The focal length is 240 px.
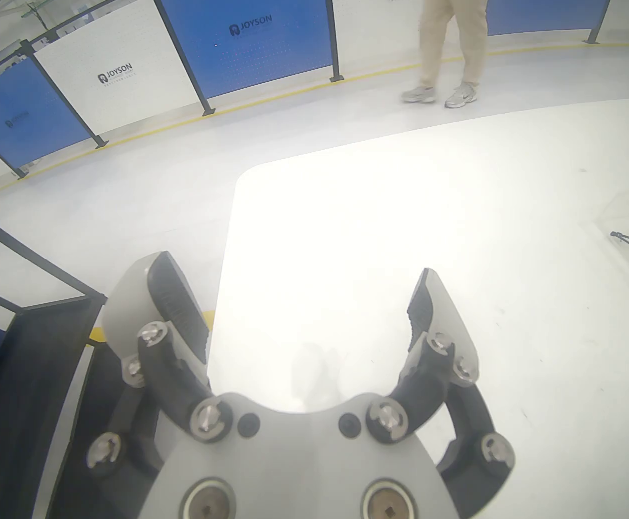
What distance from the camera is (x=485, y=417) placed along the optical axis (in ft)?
0.22

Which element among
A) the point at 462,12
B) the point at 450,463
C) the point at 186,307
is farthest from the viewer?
the point at 462,12

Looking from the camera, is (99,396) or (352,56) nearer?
(99,396)

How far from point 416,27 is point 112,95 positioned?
323.7 centimetres

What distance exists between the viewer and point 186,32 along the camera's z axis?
2.02 metres

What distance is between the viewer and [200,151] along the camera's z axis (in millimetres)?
2108

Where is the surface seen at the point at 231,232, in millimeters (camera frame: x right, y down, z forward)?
(-126, -41, 358)

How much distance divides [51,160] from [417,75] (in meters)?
4.55

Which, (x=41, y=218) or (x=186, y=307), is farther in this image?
(x=41, y=218)

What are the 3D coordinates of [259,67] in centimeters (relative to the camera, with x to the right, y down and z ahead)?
(-55.3, -193.7, 230.3)

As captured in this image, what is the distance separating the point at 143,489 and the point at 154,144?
124.44 inches

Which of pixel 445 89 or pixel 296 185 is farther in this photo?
pixel 445 89

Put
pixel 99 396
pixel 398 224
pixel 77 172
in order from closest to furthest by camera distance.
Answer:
pixel 398 224
pixel 99 396
pixel 77 172

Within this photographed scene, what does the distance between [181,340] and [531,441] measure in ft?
0.84

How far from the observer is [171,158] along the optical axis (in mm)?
2148

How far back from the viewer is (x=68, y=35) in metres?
1.86

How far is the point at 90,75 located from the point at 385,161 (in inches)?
139.28

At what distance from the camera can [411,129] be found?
1709mm

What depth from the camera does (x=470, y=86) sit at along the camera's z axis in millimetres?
1754

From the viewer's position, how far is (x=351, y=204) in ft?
1.17

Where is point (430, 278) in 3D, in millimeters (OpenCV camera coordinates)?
(56, 9, 117)

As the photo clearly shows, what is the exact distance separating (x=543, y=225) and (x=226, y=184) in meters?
1.79

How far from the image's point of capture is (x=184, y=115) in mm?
2646
